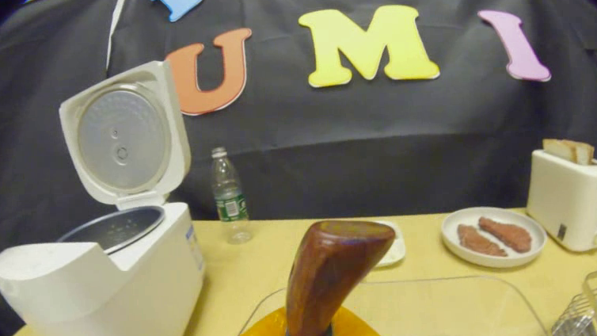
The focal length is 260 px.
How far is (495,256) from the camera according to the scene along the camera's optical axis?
298 millimetres

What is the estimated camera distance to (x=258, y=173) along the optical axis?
0.688 m

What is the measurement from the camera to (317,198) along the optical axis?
0.681 meters

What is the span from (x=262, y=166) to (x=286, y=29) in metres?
0.466

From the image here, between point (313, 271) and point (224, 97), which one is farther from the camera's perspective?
point (224, 97)

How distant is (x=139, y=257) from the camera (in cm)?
18.1

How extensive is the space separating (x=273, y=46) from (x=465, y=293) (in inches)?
30.35

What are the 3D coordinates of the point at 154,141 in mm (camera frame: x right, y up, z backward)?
(-209, 51, -325)

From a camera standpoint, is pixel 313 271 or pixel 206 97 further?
pixel 206 97

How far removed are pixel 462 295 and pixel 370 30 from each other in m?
0.729

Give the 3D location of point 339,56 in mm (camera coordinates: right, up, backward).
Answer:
(108, 352, -632)

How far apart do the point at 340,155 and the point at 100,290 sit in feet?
1.988

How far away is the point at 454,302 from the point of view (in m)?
0.235

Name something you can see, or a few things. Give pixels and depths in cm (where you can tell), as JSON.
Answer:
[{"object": "wire chopstick holder", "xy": [592, 311]}, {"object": "white toaster", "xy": [572, 196]}, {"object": "clear shallow container", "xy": [469, 311]}, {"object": "white rice cooker", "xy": [113, 303], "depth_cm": 13.0}, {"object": "wooden table", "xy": [271, 264], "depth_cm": 41.7}, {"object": "plastic bottle", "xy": [229, 196], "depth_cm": 49.0}]

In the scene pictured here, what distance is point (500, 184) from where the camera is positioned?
0.548m

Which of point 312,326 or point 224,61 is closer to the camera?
point 312,326

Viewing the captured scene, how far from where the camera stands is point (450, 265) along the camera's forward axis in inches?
12.74

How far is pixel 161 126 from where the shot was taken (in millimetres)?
315
